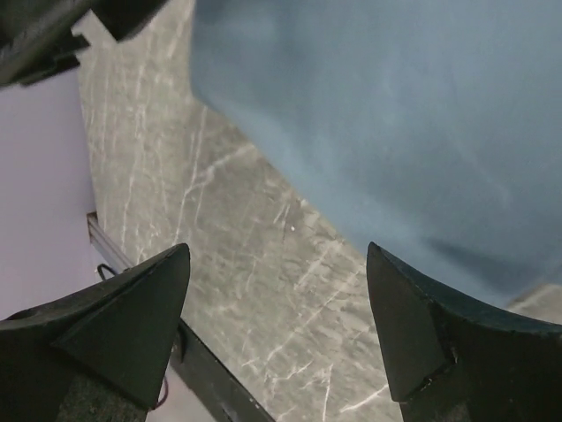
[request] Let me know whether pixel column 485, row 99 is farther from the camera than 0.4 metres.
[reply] Nope.
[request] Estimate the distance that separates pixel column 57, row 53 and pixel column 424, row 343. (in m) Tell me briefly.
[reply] About 0.227 metres apart.
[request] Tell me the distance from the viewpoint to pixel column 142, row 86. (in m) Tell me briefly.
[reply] Its depth is about 0.425 metres.
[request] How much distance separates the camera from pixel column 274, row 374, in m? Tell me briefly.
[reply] Around 0.379 metres.
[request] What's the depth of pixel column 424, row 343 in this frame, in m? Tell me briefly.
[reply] I'd say 0.082 metres.
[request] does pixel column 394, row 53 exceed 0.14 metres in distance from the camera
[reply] Yep.
